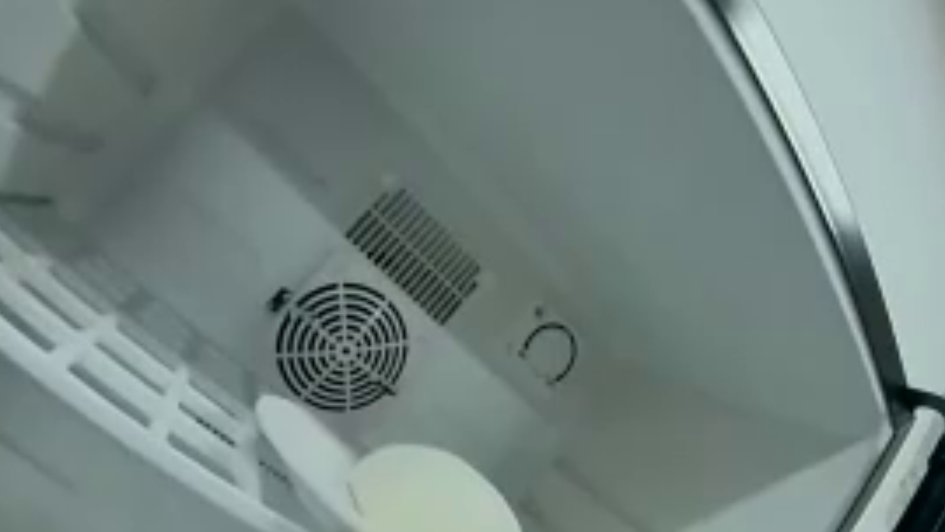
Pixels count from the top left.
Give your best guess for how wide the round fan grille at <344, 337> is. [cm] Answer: Close to 7.6 cm.
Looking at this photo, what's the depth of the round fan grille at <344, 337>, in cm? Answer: The depth is 30.0 cm.
